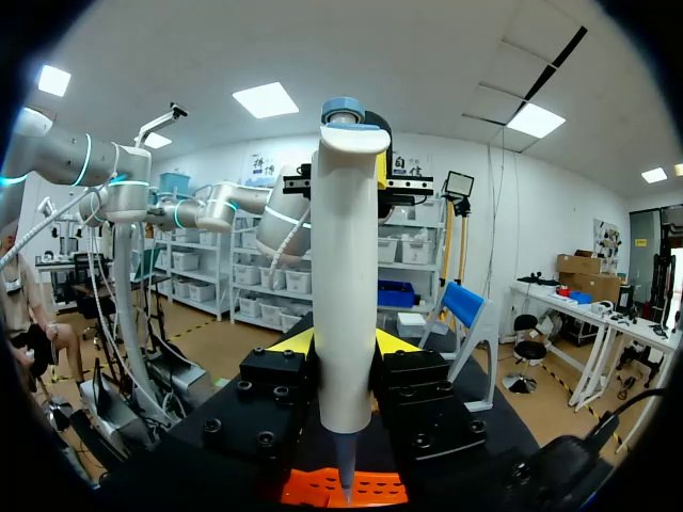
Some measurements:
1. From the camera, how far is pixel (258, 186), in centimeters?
291.8 centimeters
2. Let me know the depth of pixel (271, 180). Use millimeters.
2924 millimeters
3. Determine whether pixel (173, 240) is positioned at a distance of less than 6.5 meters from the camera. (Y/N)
Y
